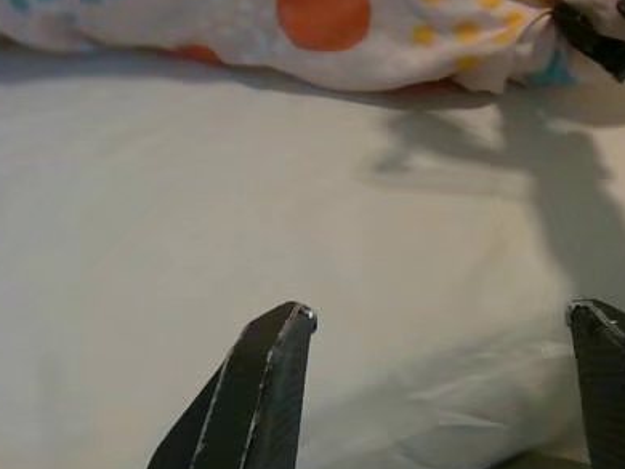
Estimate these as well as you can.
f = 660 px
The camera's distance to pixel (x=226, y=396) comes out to 3 inches.
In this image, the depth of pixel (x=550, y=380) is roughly 13 inches.
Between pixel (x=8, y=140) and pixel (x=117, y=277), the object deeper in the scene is pixel (x=8, y=140).
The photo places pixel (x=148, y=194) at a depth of 14 inches.
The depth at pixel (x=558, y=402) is 13 inches.
